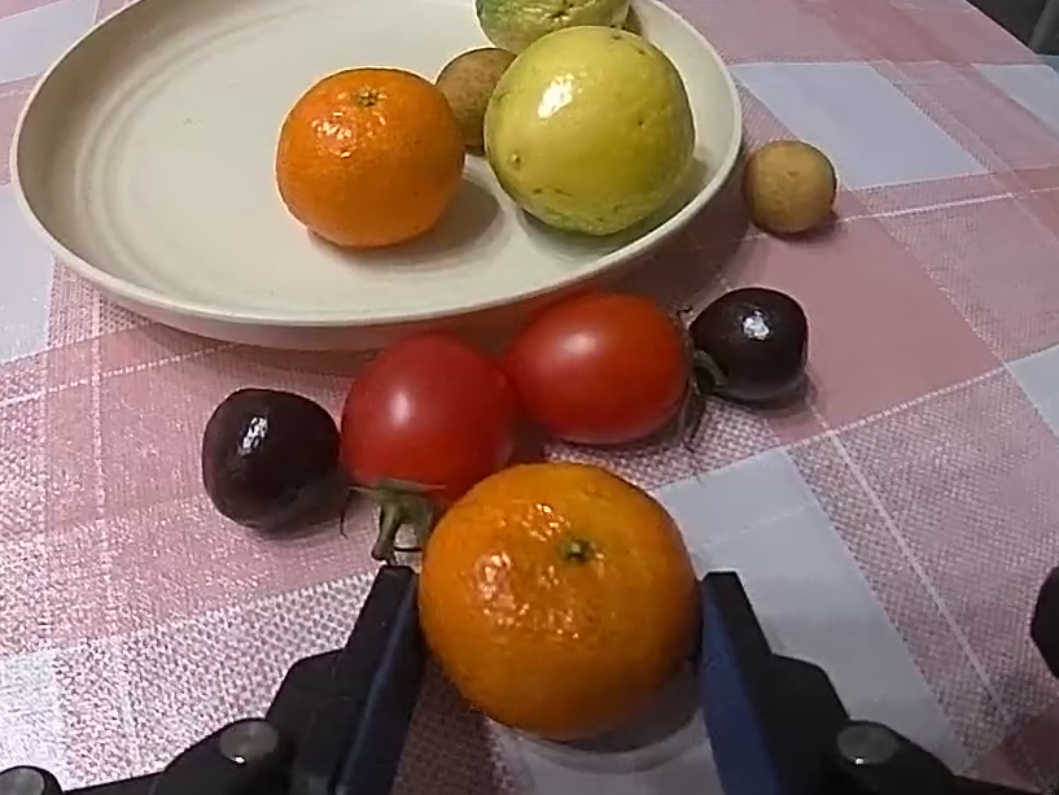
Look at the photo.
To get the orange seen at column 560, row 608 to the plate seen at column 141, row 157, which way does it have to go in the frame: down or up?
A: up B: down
A: up
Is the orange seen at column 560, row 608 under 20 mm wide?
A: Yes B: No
B: No
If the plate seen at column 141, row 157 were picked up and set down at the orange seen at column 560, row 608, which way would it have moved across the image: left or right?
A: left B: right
B: right
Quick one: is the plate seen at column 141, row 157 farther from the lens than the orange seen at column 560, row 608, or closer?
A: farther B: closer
A: farther
